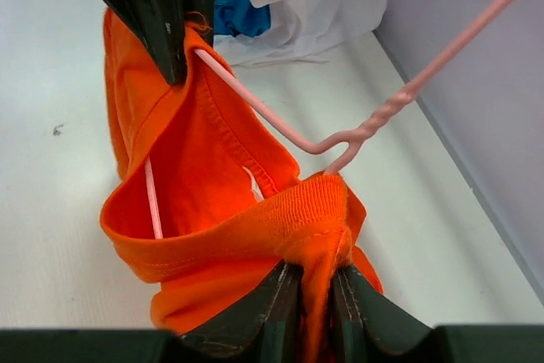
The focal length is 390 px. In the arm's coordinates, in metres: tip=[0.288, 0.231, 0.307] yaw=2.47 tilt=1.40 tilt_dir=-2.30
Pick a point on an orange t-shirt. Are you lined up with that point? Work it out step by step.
Orange t-shirt: pixel (200, 133)
Where the gripper would land if lowered vertically: (314, 267)
Offset right in the picture ≈ -0.055 m
Offset up in the picture ≈ 0.098 m
Picture right, in the arm's axes = (cos(yaw), sin(yaw)) = (cos(2.47), sin(2.47)) = (-0.783, 0.622)
Picture up, in the arm's axes = (-sin(yaw), cos(yaw)) = (-0.622, -0.783)
Move = offset right × picture right + offset up × picture up = -0.055 × (-0.783, 0.622) + 0.098 × (-0.622, -0.783) = (-0.018, -0.111) m
Target = tip + move = (0.288, 0.231) + (-0.018, -0.111) = (0.270, 0.120) m
Length of the move = √((-0.018)² + (-0.111)²) = 0.112 m
Lined up (within 0.02 m)? 0.112 ≥ 0.02, so no
